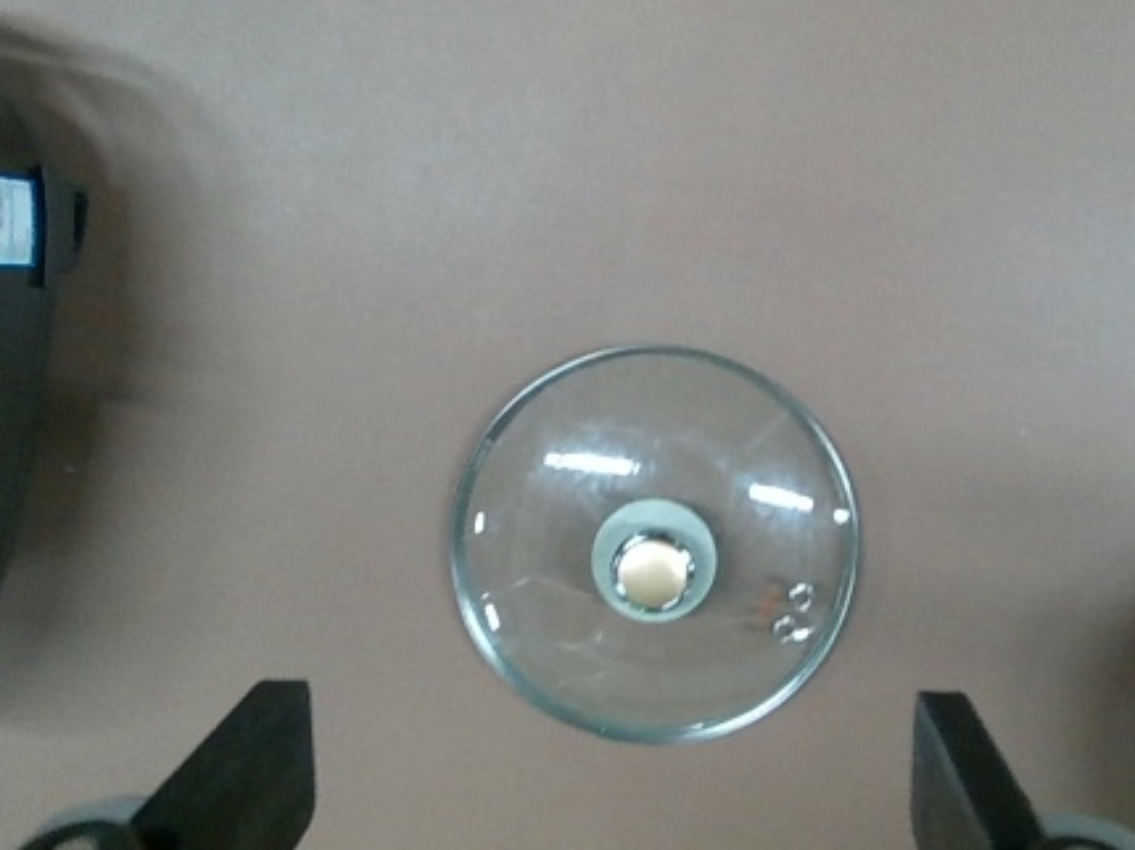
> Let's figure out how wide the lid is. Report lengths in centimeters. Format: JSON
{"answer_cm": 24.2}
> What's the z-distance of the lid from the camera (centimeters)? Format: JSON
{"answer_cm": 55.1}
